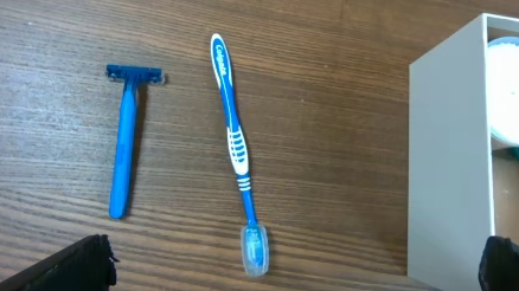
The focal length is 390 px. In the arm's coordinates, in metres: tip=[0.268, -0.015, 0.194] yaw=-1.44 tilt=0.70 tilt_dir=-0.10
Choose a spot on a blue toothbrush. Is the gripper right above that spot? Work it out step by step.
Blue toothbrush: pixel (254, 238)
Where the gripper would land: (245, 223)
Error right in the image ≈ 0.007 m
Error up in the image ≈ -0.011 m
Image right, in the arm's axes = (cos(yaw), sin(yaw)) = (cos(-1.44), sin(-1.44)) = (0.130, -0.991)
Image up, in the arm's axes = (-sin(yaw), cos(yaw)) = (0.991, 0.130)
Move = error right × image right + error up × image up = 0.007 × (0.130, -0.991) + (-0.011) × (0.991, 0.130) = (-0.010, -0.008) m
Goal = tip + move = (0.268, -0.015) + (-0.010, -0.008) = (0.258, -0.023) m
Distance to move = √((-0.010)² + (-0.008)²) = 0.013 m
Lined up (within 0.02 m)? 0.013 < 0.02, so yes
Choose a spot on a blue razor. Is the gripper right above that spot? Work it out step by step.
Blue razor: pixel (138, 76)
Where the gripper would land: (245, 223)
Error right in the image ≈ -0.085 m
Error up in the image ≈ 0.106 m
Image right, in the arm's axes = (cos(yaw), sin(yaw)) = (cos(-1.44), sin(-1.44)) = (0.130, -0.991)
Image up, in the arm's axes = (-sin(yaw), cos(yaw)) = (0.991, 0.130)
Move = error right × image right + error up × image up = -0.085 × (0.130, -0.991) + 0.106 × (0.991, 0.130) = (0.094, 0.098) m
Goal = tip + move = (0.268, -0.015) + (0.094, 0.098) = (0.362, 0.083) m
Distance to move = √(0.094² + 0.098²) = 0.136 m
Lined up (within 0.02 m)? 0.136 ≥ 0.02, so no
